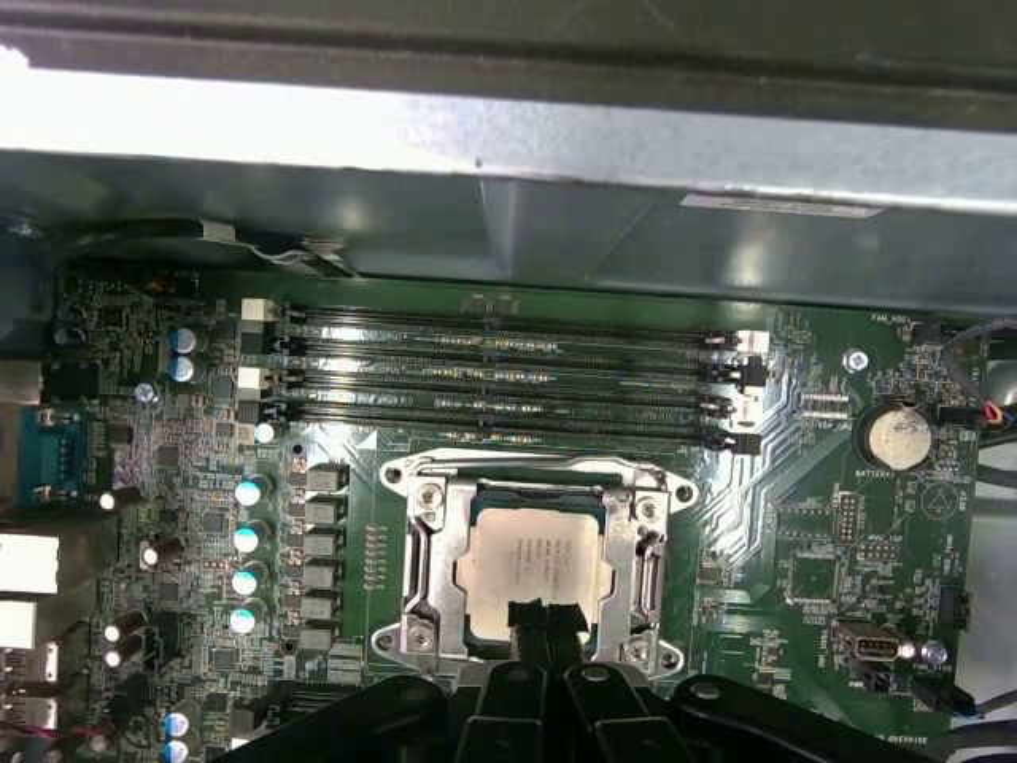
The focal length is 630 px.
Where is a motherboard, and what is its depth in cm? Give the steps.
Pixel: (309, 480)
Opposite edges: (15, 505), (964, 565)
Size in pixels = √((964 − 15)² + (565 − 505)²) = 951 px
Real size ≈ 31.0 cm
Depth = focal length × real size / size in pixels = 630 × 31.0 / 951 = 20.5 cm
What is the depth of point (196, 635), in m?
0.21
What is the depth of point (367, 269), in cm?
20.0
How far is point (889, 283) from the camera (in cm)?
15.8
